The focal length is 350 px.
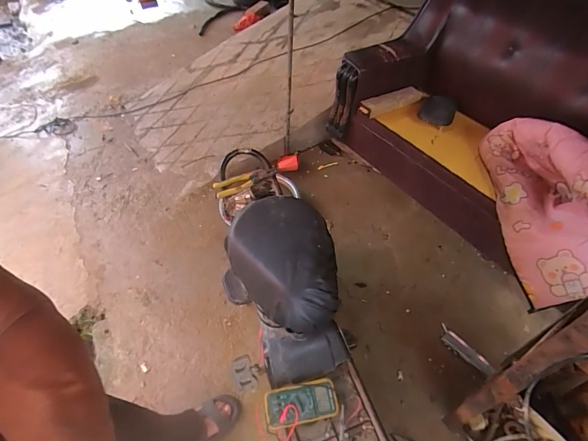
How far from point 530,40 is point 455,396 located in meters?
1.469

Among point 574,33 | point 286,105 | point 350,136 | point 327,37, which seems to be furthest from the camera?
point 327,37

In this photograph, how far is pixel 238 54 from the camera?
2573 mm

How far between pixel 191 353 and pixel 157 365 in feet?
0.421

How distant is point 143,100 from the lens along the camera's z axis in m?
2.541

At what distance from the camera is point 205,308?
1481 mm

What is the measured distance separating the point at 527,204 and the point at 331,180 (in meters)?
0.956

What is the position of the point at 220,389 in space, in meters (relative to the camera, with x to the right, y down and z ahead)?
(-0.267, 0.613, 1.290)

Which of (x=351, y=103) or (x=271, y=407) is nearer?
(x=271, y=407)

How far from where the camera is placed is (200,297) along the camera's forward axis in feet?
4.958

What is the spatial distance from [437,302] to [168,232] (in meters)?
1.302

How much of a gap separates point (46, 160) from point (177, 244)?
1187mm

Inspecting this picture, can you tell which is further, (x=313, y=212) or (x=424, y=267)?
(x=424, y=267)

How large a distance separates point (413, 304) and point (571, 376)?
0.672 metres

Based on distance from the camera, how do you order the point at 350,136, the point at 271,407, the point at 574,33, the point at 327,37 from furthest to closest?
the point at 327,37
the point at 350,136
the point at 574,33
the point at 271,407

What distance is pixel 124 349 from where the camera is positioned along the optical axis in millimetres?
1383

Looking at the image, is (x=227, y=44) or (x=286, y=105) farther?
(x=227, y=44)

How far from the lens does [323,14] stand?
100.92 inches

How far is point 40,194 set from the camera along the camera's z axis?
2.038 metres

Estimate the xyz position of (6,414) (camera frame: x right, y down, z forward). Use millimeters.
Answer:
(-240, 162, 297)

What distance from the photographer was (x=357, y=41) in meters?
2.377

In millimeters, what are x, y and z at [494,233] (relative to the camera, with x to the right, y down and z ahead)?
(798, 52, 1409)

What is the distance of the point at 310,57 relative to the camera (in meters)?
2.353
